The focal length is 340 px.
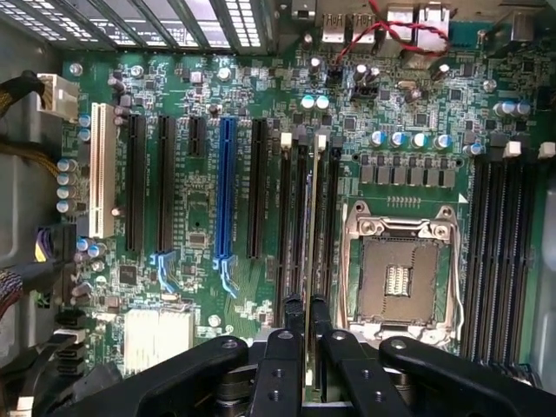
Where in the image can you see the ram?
(310,226)

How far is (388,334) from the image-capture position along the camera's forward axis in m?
0.226

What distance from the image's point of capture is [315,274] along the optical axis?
22.6 cm

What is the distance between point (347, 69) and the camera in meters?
0.220

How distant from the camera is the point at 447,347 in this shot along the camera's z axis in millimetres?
225

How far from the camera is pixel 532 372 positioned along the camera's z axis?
21.6cm

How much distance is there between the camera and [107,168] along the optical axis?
8.64 inches

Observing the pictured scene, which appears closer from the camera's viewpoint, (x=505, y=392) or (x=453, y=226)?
(x=505, y=392)

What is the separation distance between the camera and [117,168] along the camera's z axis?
0.753 ft

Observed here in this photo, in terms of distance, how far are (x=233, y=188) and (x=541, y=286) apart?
0.689 feet

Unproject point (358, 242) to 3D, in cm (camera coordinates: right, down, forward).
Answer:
(5.3, 2.0, 22.5)

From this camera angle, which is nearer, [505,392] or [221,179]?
[505,392]

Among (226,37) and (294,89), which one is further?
(294,89)

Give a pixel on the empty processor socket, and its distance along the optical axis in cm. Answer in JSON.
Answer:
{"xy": [400, 274], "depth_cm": 22.5}

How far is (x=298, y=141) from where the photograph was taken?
22.0 centimetres

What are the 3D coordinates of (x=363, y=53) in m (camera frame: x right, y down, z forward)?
(0.055, -0.102, 0.218)

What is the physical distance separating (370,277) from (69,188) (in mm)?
208

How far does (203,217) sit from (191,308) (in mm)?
63

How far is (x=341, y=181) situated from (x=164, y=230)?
0.395 feet
